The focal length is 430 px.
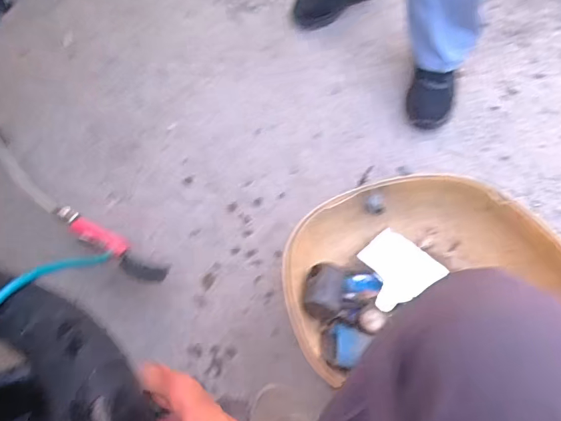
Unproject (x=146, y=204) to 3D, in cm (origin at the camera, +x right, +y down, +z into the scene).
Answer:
(-25.6, -1.1, 81.6)

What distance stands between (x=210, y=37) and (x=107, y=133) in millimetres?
350

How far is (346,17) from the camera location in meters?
1.064

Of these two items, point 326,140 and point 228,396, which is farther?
point 326,140

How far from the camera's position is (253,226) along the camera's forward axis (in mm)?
794

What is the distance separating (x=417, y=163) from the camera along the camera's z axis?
854 mm

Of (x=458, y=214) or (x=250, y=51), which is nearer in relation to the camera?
(x=458, y=214)

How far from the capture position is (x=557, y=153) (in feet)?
2.917

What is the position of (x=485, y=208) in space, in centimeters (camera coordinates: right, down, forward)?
(32.9, -0.4, 68.7)

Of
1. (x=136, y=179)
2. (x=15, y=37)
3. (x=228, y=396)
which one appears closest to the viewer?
(x=228, y=396)

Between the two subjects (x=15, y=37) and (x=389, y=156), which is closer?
(x=389, y=156)

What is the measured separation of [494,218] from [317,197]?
0.310 meters

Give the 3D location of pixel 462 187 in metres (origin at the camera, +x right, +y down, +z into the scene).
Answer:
(0.297, -0.038, 0.698)

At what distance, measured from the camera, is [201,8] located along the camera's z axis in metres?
1.077

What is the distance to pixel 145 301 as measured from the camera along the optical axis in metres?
0.723

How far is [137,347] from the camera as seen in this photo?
68.1 centimetres

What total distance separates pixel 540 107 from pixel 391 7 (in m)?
0.426

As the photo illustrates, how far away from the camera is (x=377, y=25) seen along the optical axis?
1.043 m

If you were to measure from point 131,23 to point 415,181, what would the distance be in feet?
2.588

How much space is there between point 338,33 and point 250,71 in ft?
0.818

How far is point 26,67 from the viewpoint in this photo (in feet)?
3.044

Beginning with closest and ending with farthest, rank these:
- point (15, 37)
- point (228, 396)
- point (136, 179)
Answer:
point (228, 396)
point (136, 179)
point (15, 37)

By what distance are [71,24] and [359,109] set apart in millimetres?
716
